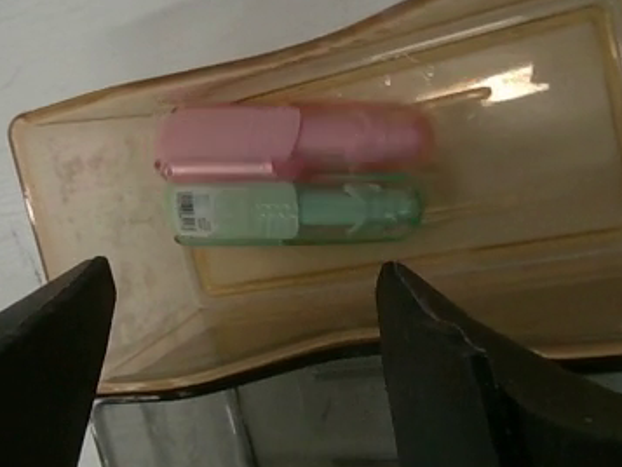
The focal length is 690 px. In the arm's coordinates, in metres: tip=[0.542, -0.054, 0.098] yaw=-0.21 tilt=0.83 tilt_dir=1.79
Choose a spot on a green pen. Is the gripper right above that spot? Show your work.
Green pen: pixel (363, 208)
Spot straight below the gripper: (338, 226)
Gap right in the image ≈ 0.007 m
Gap up in the image ≈ 0.006 m
Image right, in the arm's axes = (cos(yaw), sin(yaw)) = (cos(-0.21), sin(-0.21)) = (0.978, -0.208)
Image up, in the arm's axes = (-sin(yaw), cos(yaw)) = (0.208, 0.978)
Move = gap right · image right + gap up · image up = 0.007 · (0.978, -0.208) + 0.006 · (0.208, 0.978) = (0.008, 0.004) m
New position = tip + move = (0.542, -0.054) + (0.008, 0.004) = (0.550, -0.050) m
Distance to move = √(0.008² + 0.004²) = 0.009 m
Lined up (within 0.02 m)? 0.009 < 0.02, so yes
